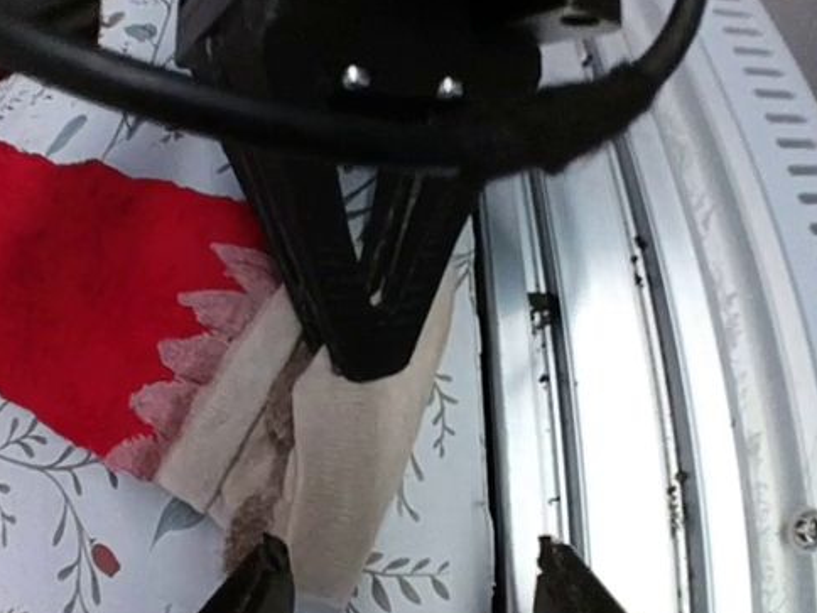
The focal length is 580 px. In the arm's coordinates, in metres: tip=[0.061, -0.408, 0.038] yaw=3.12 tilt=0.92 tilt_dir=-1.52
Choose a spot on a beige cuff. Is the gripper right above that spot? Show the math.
Beige cuff: at (321, 473)
Where the gripper would land: (425, 566)
Gap right in the image ≈ -0.021 m
Gap up in the image ≈ 0.021 m
Image right, in the arm's axes = (cos(yaw), sin(yaw)) = (cos(3.12), sin(3.12)) = (-1.000, 0.022)
Image up, in the arm's axes = (-sin(yaw), cos(yaw)) = (-0.022, -1.000)
Move = gap right × image right + gap up × image up = -0.021 × (-1.000, 0.022) + 0.021 × (-0.022, -1.000) = (0.021, -0.021) m
Goal = tip + move = (0.061, -0.408) + (0.021, -0.021) = (0.082, -0.429) m
Distance to move = √(0.021² + (-0.021)²) = 0.030 m
Lined up (within 0.02 m)? 0.030 ≥ 0.02, so no
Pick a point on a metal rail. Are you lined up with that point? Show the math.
Metal rail: at (584, 389)
Where the gripper would land: (425, 566)
Gap right in the image ≈ 0.040 m
Gap up in the image ≈ 0.041 m
Image right, in the arm's axes = (cos(yaw), sin(yaw)) = (cos(3.12), sin(3.12)) = (-1.000, 0.022)
Image up, in the arm's axes = (-sin(yaw), cos(yaw)) = (-0.022, -1.000)
Move = gap right × image right + gap up × image up = 0.040 × (-1.000, 0.022) + 0.041 × (-0.022, -1.000) = (-0.041, -0.040) m
Goal = tip + move = (0.061, -0.408) + (-0.041, -0.040) = (0.020, -0.448) m
Distance to move = √((-0.041)² + (-0.040)²) = 0.057 m
Lined up (within 0.02 m)? 0.057 ≥ 0.02, so no
